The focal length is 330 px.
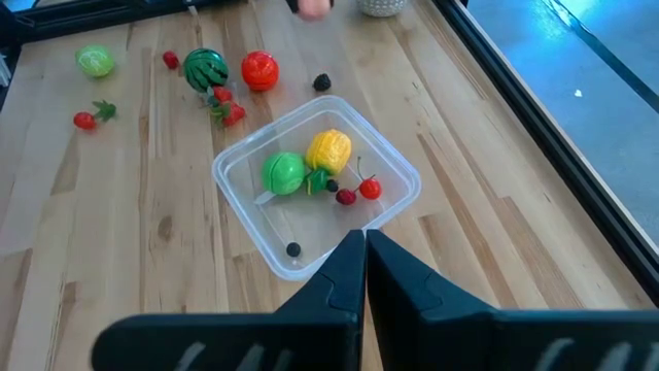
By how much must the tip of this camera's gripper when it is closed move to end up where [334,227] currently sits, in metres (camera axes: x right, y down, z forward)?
(-0.009, 0.028, 0.276)

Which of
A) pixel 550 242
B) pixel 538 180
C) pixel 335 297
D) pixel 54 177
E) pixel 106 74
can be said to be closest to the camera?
pixel 335 297

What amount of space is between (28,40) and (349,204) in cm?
66.0

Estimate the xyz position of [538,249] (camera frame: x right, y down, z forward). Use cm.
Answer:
(22.3, 6.8, 36.0)

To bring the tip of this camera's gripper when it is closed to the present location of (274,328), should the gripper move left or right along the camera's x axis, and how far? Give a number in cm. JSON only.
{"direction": "left", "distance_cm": 1.7}

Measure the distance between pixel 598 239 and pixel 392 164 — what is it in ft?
0.79

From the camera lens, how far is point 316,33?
22.07 inches

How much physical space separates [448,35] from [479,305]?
0.57 metres

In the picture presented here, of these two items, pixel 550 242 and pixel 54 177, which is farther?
pixel 54 177

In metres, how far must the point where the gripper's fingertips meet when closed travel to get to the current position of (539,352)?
0.07

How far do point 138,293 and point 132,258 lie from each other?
0.04m

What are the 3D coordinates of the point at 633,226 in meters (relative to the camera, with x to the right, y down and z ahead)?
(0.322, 0.042, 0.353)

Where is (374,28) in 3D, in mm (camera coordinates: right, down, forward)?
(70, -267, 560)

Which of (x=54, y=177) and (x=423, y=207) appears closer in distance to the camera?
(x=423, y=207)

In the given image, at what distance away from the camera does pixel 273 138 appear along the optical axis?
1.483 feet

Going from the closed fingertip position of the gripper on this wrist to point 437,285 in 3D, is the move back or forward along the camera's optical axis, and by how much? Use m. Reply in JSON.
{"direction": "back", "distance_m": 0.041}

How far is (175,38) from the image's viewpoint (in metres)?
0.58

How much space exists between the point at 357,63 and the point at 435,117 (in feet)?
0.51

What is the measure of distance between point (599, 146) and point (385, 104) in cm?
149.8

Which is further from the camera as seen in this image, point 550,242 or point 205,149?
point 205,149

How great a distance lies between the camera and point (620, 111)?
155.9cm

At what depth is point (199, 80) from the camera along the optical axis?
46.2cm

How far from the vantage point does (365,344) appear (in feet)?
1.06

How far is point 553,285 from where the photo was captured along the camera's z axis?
13.40 inches

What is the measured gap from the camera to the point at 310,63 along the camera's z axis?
1.721ft

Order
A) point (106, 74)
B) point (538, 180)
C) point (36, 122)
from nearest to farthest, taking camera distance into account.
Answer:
1. point (538, 180)
2. point (36, 122)
3. point (106, 74)

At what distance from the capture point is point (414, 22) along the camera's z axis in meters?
0.56
